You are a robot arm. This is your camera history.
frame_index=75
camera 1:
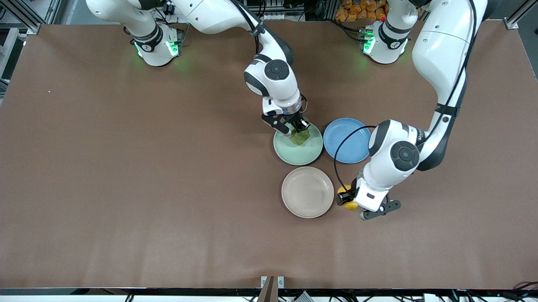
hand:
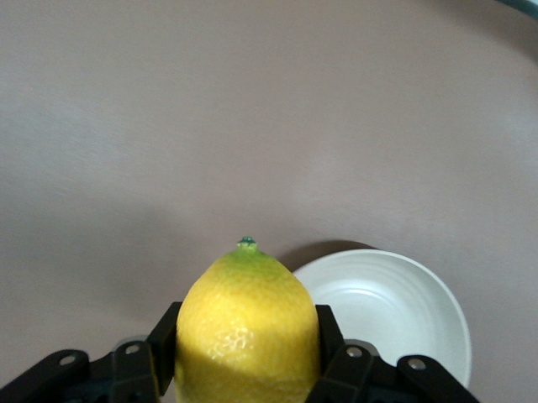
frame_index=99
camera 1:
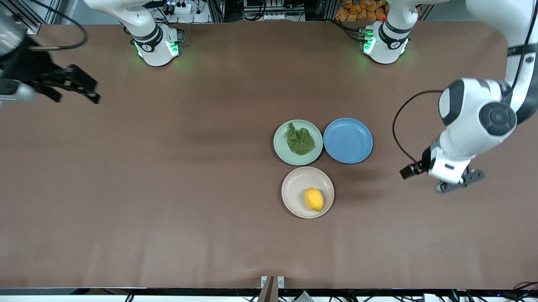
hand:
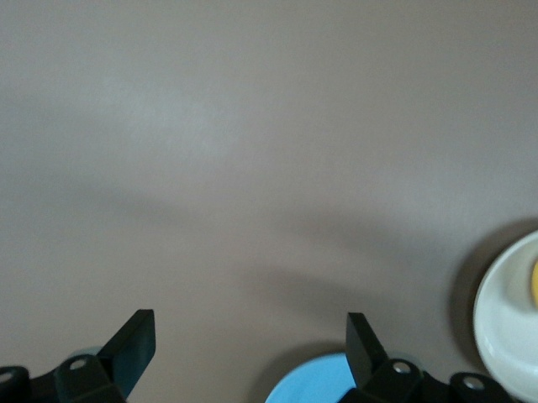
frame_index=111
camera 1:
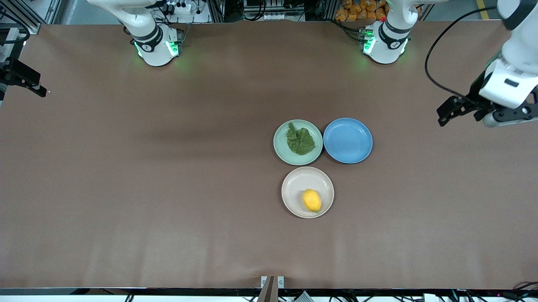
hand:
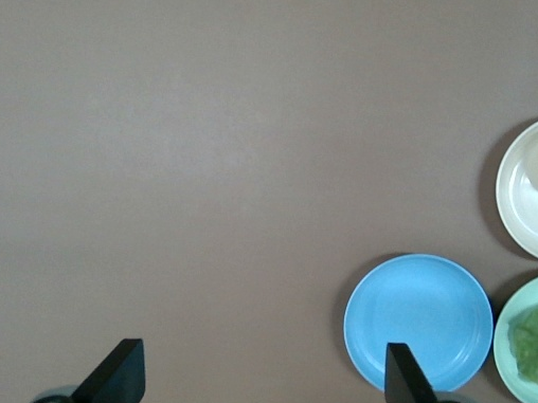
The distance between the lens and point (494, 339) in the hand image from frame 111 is 0.528 metres.
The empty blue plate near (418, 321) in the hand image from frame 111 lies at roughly 0.552 metres from the camera.
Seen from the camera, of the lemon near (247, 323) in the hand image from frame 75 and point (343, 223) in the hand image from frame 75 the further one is point (343, 223) in the hand image from frame 75.
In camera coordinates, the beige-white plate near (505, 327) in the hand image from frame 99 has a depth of 0.357 metres.
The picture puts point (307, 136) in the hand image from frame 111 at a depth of 0.562 metres.
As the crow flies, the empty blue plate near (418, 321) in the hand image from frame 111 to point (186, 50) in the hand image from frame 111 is 0.492 metres.
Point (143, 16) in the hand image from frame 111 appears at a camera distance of 0.578 metres.
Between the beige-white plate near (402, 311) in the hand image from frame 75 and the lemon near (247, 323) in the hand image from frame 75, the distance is 0.208 metres.
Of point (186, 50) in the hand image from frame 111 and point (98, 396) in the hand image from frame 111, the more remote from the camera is point (186, 50) in the hand image from frame 111.
